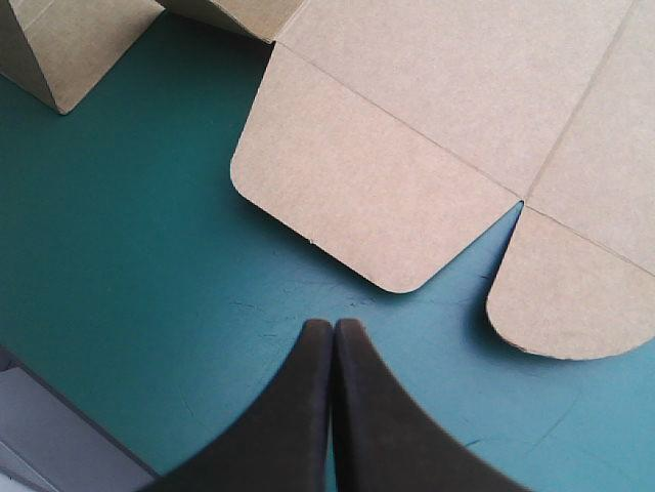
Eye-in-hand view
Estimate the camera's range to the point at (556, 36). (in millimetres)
The camera is 358 mm from the point at (556, 36).
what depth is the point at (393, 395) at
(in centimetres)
About 8.6 cm.
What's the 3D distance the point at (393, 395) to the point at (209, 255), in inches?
It comes to 10.1 in.
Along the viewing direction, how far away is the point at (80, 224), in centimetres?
About 33.3 cm.
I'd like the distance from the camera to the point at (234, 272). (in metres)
Somewhere near 0.323 m.
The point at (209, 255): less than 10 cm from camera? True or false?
False
